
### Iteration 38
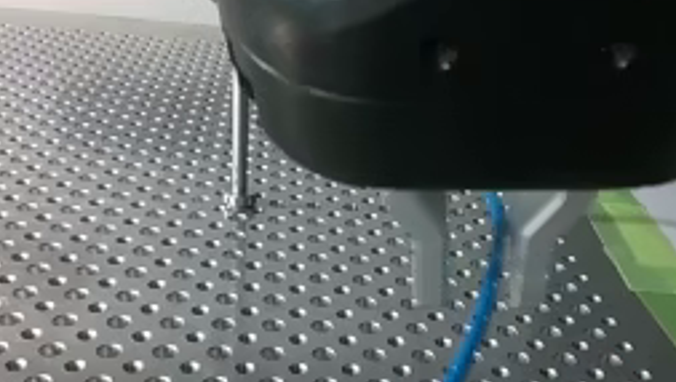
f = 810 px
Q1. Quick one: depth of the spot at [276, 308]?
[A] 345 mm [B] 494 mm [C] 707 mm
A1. [A] 345 mm

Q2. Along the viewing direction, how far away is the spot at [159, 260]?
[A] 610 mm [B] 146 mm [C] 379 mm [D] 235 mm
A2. [C] 379 mm


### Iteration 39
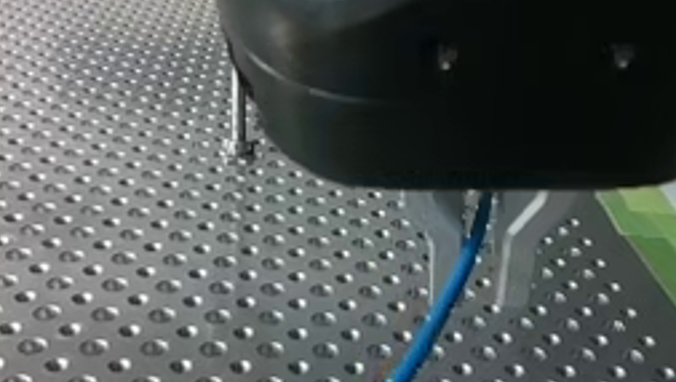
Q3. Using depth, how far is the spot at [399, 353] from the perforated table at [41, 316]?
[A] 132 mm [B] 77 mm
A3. [A] 132 mm

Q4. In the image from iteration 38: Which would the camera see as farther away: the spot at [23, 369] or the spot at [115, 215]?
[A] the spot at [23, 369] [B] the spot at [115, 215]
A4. [B] the spot at [115, 215]


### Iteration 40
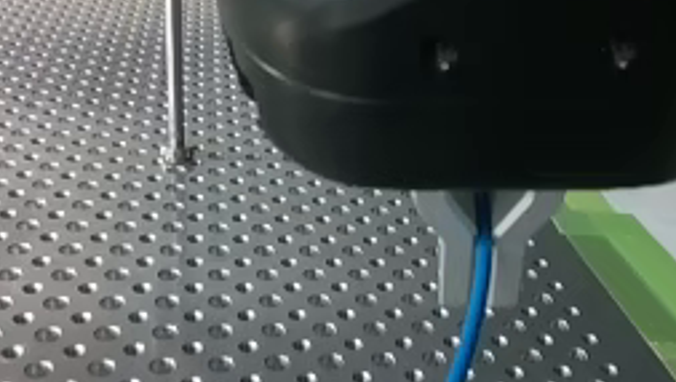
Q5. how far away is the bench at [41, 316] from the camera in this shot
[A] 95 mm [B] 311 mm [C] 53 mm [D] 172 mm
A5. [B] 311 mm

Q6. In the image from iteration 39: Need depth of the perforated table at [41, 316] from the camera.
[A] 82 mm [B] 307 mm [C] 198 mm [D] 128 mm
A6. [B] 307 mm

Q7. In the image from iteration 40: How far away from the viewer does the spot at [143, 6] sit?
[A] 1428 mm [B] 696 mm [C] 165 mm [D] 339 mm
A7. [B] 696 mm


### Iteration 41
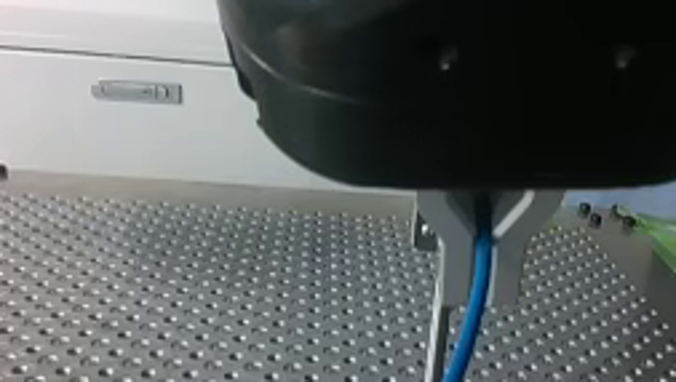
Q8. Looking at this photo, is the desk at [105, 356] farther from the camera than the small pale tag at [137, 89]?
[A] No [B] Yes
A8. [A] No

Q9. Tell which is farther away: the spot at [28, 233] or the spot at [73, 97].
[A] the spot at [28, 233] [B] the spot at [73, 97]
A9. [B] the spot at [73, 97]

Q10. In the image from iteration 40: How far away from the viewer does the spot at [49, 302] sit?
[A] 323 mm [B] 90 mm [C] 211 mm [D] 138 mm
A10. [A] 323 mm

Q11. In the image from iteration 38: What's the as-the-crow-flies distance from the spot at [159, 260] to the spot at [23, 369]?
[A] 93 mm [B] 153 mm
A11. [A] 93 mm

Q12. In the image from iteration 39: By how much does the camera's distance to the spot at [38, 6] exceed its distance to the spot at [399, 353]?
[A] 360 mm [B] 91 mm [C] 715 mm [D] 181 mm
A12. [A] 360 mm

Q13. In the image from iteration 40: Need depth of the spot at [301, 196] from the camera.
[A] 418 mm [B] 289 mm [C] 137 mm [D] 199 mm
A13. [A] 418 mm

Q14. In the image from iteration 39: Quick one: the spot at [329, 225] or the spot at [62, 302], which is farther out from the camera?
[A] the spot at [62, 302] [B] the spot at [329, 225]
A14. [B] the spot at [329, 225]

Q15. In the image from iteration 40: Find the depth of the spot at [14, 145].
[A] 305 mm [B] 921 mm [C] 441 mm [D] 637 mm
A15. [C] 441 mm

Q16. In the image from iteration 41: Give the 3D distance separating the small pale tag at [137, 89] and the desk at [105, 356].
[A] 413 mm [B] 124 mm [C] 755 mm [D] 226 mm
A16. [C] 755 mm

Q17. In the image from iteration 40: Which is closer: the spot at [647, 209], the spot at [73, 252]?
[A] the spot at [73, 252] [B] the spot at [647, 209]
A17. [A] the spot at [73, 252]

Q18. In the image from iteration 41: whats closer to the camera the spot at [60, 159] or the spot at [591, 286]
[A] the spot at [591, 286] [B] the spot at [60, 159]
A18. [A] the spot at [591, 286]

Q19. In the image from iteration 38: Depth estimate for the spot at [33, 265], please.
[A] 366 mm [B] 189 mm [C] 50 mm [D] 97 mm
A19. [A] 366 mm

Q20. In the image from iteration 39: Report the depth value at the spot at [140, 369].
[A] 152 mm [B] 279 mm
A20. [B] 279 mm

